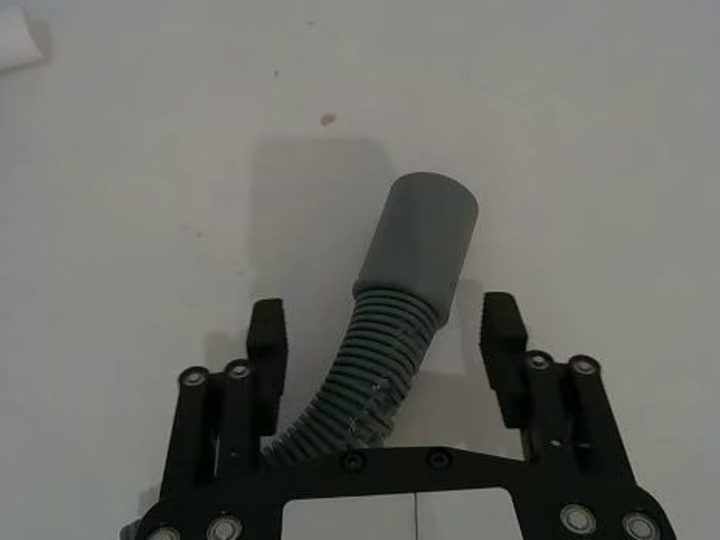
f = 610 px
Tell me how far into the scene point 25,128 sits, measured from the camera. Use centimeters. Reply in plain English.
The camera sees point 25,128 at a depth of 19.8 centimeters.
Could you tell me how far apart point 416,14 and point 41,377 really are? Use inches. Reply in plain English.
The real-world distance between point 416,14 and point 41,377 is approximately 6.7 inches.
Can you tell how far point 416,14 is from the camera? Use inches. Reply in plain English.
Relative to the camera, point 416,14 sits at a depth of 8.5 inches.
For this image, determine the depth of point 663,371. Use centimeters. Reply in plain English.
From the lens, point 663,371 is about 16.7 centimeters away.
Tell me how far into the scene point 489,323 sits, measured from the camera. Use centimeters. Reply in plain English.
Seen from the camera, point 489,323 lies at a depth of 16.0 centimeters.
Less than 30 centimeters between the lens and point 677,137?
yep
